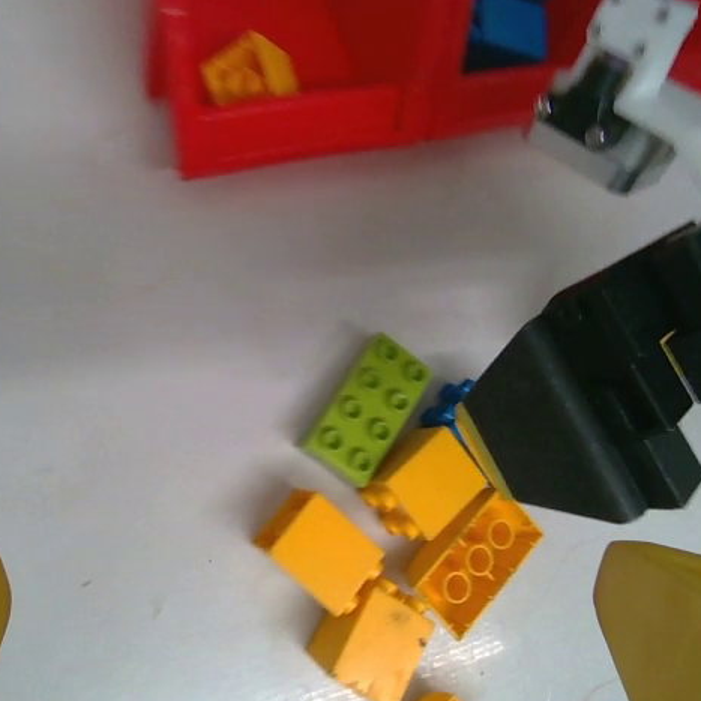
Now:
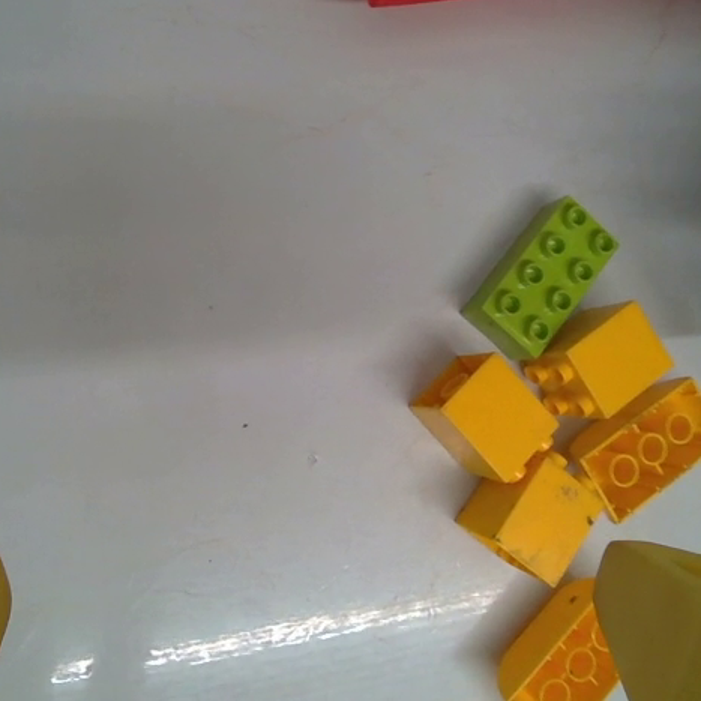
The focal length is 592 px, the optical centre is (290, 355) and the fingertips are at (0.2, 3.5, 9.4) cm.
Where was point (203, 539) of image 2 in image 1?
out of view
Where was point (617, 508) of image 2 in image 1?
[456, 625]
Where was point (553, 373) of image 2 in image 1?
[379, 501]
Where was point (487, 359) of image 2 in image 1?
[311, 497]
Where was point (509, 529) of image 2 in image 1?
[344, 662]
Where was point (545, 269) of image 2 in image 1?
[364, 403]
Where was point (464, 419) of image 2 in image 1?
[292, 558]
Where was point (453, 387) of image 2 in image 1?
[285, 525]
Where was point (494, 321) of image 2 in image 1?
[321, 457]
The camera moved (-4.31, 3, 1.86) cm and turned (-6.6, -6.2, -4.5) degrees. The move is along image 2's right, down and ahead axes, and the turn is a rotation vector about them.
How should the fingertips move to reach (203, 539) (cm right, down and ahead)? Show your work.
Match in image 1: out of view, so can't triangulate
Estimated depth ≈ 22.7 cm
Right of the camera = (x - centre x) · depth / focal length = (203 - 290) · 22.7 / 592 = -3.3 cm
Down from the camera = (y - centre y) · depth / focal length = (539 - 355) · 22.7 / 592 = 7.1 cm
Offset = (right, down, depth) - fingertips = (-3.3, 7.1, 22.7) - (0.2, 3.5, 9.4) = (-3.5, 3.6, 13.3) cm
Between the fingers? no
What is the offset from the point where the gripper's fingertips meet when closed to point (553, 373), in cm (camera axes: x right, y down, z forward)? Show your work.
Match in image 1: (379, 501)
Lens distortion: small
Without the rotation = (379, 501) rotated by (6.6, 6.2, 4.5) degrees = (434, 442)
Parallax in x = 434 - 553 = -119 px
Pixels from centre = 434 - 290 = 144 px
Depth = (focal length · move right - pixels from centre · move ahead) / parallax = (592 · (-4.31) - 144 · 1.86) / (-119) = (-2551.52 - 267.84) / (-119) = -2819.36 / (-119) = 23.7 cm
Right of the camera = (x - centre x) · depth / focal length = (553 - 290) · 23.7 / 592 = 10.5 cm
Down from the camera = (y - centre y) · depth / focal length = (373 - 355) · 23.7 / 592 = 0.7 cm
Offset = (right, down, depth) - fingertips = (10.5, 0.7, 23.7) - (0.2, 3.5, 9.4) = (10.3, -2.8, 14.3) cm
Between the fingers? no
